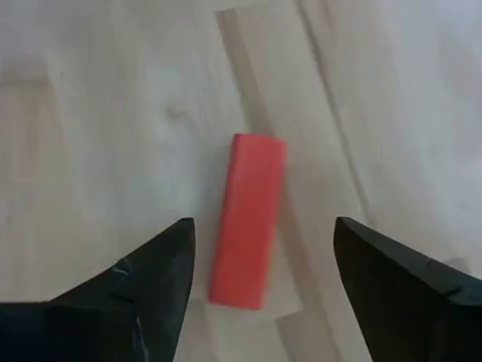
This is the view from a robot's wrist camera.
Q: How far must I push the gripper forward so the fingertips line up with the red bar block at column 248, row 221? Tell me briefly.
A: I'd say 3.3 cm.
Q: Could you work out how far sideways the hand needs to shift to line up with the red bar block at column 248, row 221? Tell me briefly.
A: About 0.7 cm left.
